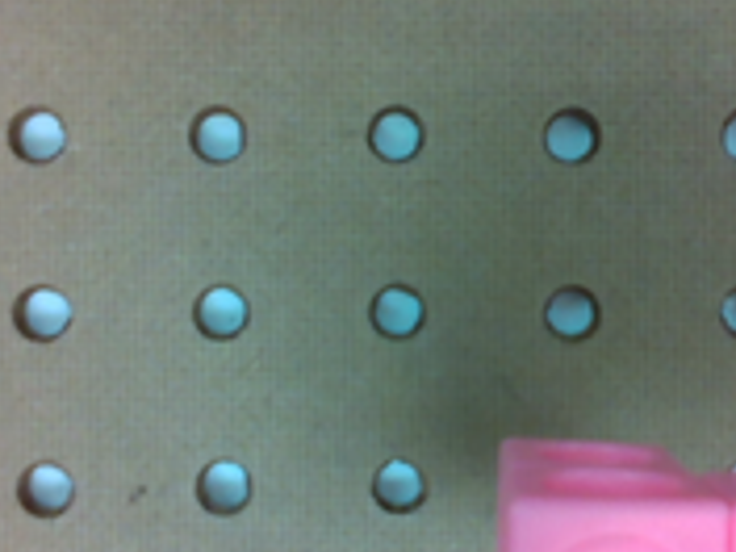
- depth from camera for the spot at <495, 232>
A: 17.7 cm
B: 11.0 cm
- A
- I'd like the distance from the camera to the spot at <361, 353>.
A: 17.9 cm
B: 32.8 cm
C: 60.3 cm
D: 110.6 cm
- A
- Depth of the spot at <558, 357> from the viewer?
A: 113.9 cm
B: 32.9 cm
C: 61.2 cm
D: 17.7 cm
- D
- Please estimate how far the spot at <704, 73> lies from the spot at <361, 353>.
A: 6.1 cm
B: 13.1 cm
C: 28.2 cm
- A
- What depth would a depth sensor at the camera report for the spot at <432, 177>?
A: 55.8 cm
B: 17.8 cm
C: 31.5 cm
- B
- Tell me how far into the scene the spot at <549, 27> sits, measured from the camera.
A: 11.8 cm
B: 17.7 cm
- B
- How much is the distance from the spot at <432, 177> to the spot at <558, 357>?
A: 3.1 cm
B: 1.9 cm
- A
